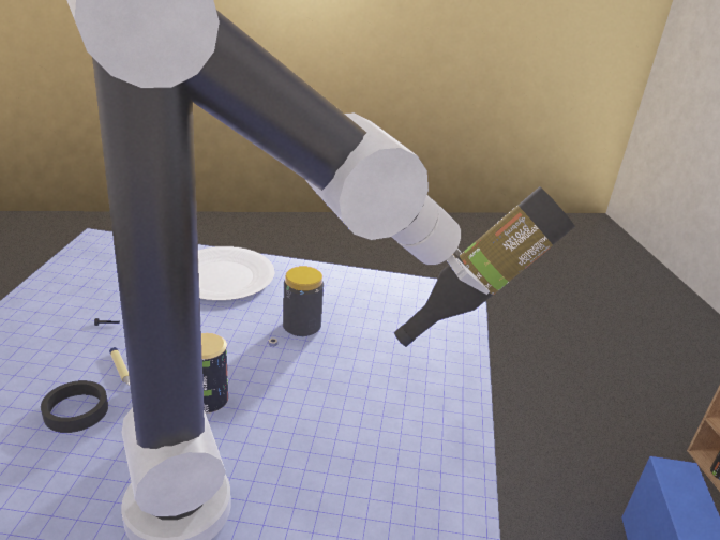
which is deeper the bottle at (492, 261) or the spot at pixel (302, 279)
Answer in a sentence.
I'd go with the spot at pixel (302, 279).
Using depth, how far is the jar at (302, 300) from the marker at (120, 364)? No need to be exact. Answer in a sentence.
My estimate is 34 centimetres.
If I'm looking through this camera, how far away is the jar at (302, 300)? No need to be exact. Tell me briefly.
About 117 centimetres from the camera.
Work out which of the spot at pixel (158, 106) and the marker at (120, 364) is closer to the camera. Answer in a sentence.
The spot at pixel (158, 106) is in front.
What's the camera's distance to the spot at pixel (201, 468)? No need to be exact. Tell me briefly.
Roughly 76 centimetres.
